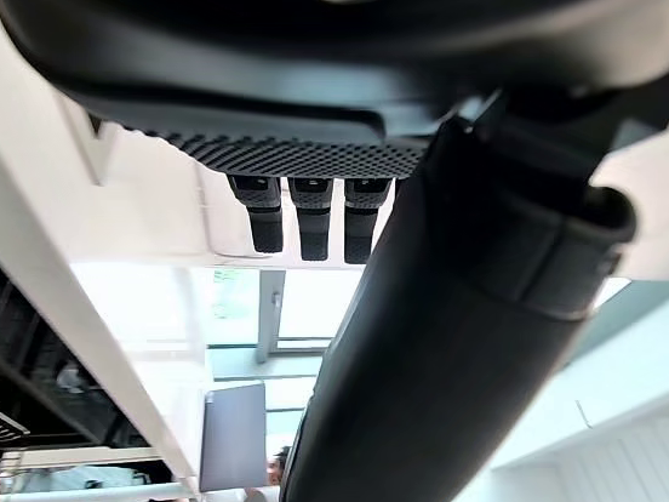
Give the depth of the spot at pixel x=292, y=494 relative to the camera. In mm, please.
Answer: The spot at pixel x=292, y=494 sits about 79 millimeters away.
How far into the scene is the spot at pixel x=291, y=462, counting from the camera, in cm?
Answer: I'd estimate 8.3 centimeters.
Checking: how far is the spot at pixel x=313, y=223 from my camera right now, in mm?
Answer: That's 165 millimeters.
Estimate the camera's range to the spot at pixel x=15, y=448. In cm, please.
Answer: Somewhere near 62.8 centimeters.
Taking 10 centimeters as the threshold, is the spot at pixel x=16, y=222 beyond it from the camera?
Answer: Yes
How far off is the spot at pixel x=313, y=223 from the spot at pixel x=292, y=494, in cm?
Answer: My estimate is 11.0 centimeters.
